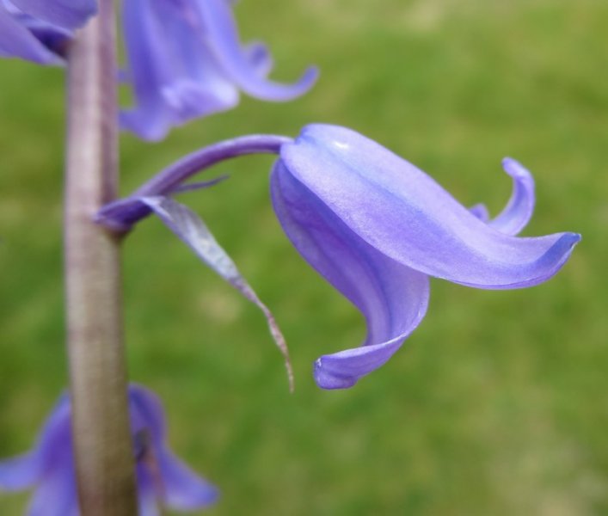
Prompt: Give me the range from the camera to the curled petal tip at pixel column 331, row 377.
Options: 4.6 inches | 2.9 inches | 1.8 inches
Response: 2.9 inches

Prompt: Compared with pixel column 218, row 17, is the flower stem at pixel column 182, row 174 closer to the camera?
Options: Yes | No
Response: Yes

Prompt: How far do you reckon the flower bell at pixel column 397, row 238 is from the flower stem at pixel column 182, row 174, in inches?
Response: 0.6 inches

